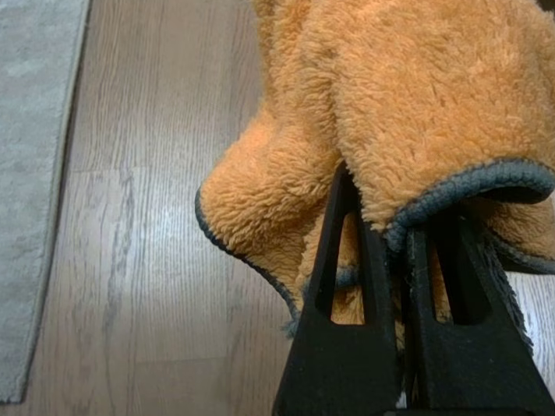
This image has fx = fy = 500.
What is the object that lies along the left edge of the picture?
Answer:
It is a light grey rug or mat.
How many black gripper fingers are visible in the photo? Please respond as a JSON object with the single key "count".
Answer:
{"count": 2}
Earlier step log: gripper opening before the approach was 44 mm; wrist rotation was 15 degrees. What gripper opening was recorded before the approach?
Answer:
44 mm
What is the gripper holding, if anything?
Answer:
An orange fluffy cloth
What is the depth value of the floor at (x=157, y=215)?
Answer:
795 mm
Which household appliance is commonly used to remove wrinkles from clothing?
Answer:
A clothes iron
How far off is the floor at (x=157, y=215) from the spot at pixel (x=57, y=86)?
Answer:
314 mm
